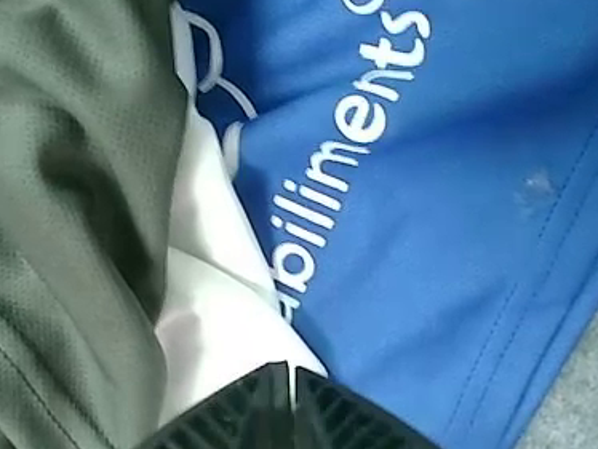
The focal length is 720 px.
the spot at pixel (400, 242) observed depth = 21.3 cm.
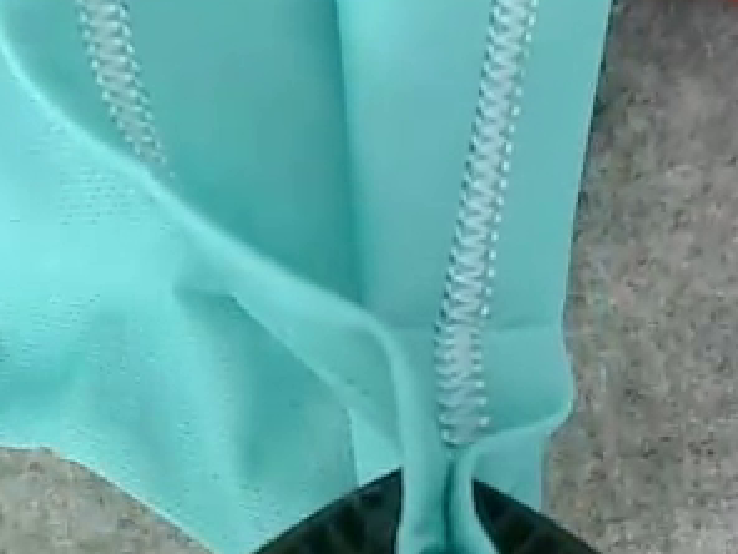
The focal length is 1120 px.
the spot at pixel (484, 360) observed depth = 15.9 cm.
